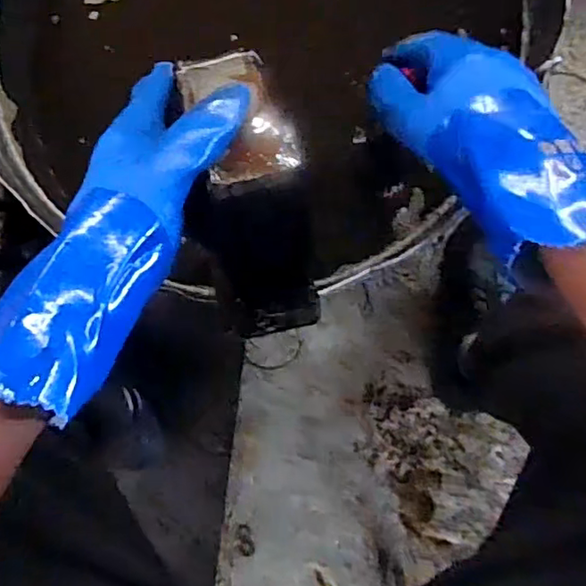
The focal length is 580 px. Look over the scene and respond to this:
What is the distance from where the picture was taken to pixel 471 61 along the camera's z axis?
395mm

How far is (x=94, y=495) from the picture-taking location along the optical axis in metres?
0.491

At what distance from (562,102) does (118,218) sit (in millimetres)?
807

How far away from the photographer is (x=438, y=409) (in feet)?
2.969

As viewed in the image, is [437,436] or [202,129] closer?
[202,129]

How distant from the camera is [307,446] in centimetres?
90.0

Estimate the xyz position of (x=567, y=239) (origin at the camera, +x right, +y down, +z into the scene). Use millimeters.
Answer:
(142, -32, 334)

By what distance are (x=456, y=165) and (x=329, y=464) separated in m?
0.620

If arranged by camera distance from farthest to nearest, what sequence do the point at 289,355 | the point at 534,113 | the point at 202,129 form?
1. the point at 289,355
2. the point at 534,113
3. the point at 202,129

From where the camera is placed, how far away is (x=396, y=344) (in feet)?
2.918

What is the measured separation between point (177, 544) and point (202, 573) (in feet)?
0.170

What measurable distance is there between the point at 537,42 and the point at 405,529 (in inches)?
26.41

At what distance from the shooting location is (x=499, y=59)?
0.396 m

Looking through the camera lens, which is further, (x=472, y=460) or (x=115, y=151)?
(x=472, y=460)

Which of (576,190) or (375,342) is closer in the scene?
(576,190)

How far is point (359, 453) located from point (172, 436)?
276mm

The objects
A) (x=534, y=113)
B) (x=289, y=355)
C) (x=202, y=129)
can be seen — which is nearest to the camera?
(x=202, y=129)

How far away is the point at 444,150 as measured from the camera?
387 mm

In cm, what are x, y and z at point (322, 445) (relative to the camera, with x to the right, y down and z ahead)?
(3.4, 21.5, 90.1)

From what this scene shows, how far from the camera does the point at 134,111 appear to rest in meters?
0.357

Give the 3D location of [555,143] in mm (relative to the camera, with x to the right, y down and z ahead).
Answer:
(152, -91, 361)

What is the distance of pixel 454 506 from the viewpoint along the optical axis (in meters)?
0.914

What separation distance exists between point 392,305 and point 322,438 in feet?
0.721
